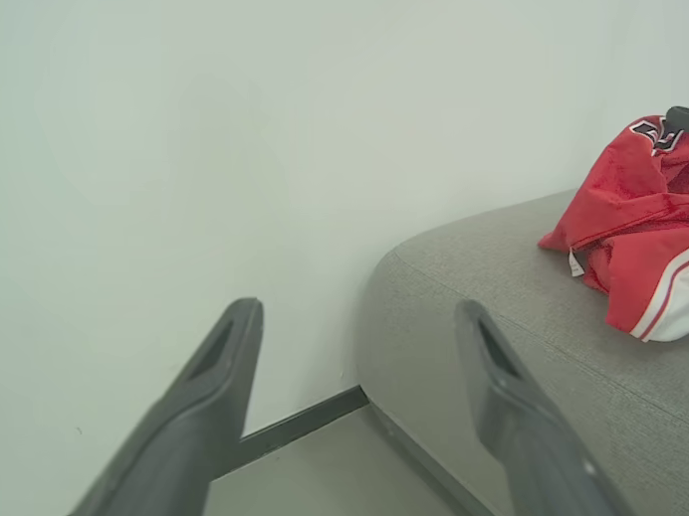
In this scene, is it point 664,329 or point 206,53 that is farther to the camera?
point 206,53

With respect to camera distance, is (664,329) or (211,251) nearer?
(664,329)

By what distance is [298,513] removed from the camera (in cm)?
64.1

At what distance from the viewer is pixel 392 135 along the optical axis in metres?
0.677

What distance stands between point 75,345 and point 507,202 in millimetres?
704

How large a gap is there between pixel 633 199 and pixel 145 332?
0.543 meters

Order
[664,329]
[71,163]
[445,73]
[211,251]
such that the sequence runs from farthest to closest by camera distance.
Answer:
[445,73] → [211,251] → [71,163] → [664,329]

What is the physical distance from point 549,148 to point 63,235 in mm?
776

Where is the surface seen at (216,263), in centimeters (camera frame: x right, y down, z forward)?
(-15.4, 0.8, 59.6)

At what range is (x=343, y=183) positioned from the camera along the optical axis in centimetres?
66.1

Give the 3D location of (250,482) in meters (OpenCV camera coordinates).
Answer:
(-0.137, 0.329, 0.687)

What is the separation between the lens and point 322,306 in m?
0.715

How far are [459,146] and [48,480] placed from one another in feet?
2.357

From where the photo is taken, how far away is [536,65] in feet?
2.563

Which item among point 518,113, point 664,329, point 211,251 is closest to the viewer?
point 664,329

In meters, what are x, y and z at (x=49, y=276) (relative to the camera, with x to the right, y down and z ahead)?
(-0.299, 0.019, 0.494)

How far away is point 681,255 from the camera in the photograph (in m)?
0.420

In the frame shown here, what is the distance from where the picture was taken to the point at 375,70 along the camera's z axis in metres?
0.626

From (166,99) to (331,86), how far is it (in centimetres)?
19.6

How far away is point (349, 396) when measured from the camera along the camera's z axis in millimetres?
811

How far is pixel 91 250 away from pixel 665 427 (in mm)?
560

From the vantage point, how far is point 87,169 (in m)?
0.483

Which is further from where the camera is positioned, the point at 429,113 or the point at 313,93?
the point at 429,113
